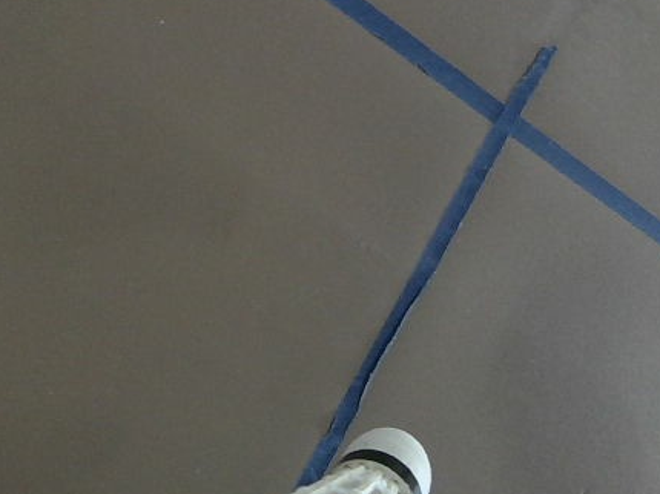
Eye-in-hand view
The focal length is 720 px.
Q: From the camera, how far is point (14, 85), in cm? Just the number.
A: 25.6
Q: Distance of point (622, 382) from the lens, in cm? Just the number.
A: 34.8
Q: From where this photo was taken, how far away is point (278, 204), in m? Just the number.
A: 0.288
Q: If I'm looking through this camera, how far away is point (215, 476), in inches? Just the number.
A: 11.3
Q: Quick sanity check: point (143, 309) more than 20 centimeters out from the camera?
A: Yep.
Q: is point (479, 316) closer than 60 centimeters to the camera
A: Yep.
